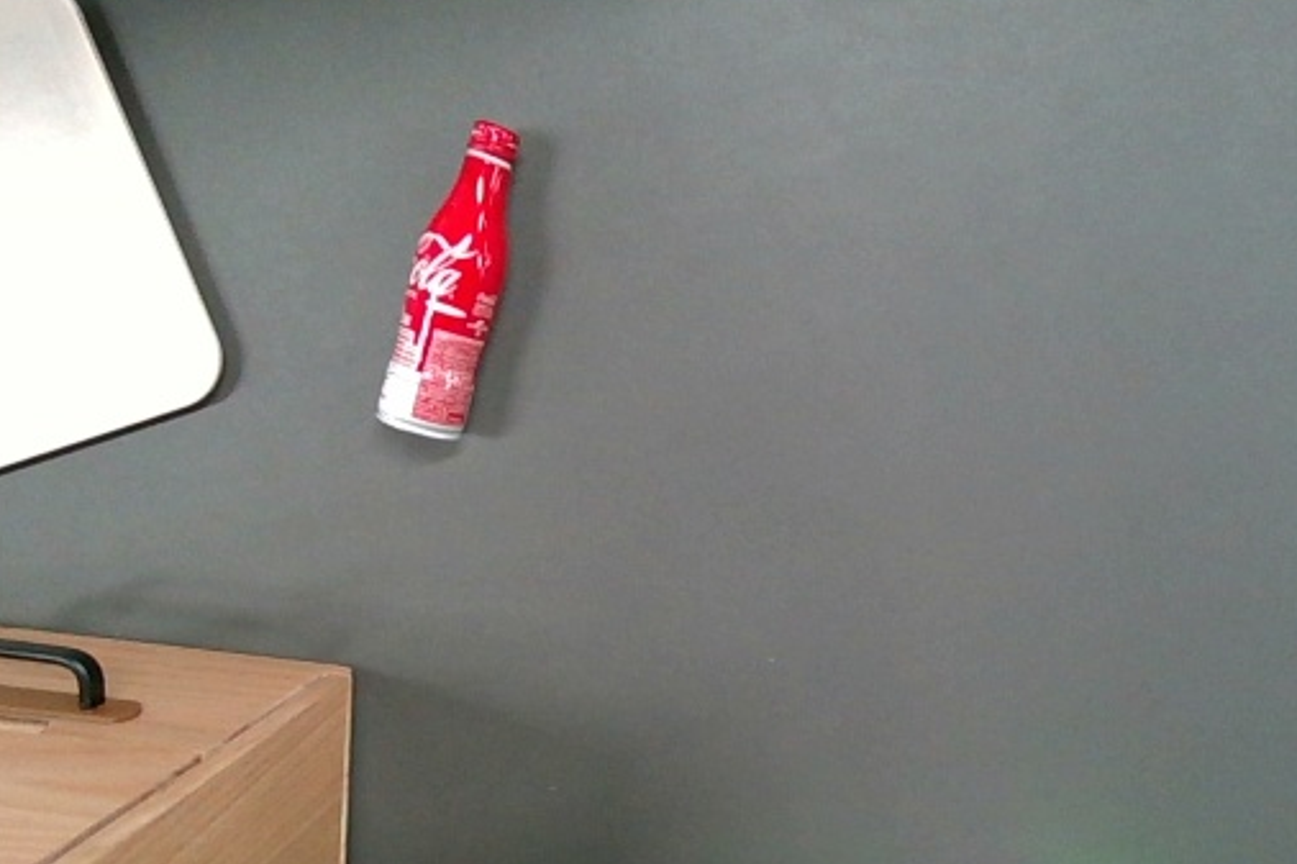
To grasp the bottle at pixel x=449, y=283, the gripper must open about 5.4 cm.
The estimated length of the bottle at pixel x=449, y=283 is 18.8 cm.
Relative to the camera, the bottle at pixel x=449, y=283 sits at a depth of 57.6 cm.
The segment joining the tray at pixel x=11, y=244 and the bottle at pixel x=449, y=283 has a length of 28.7 cm.
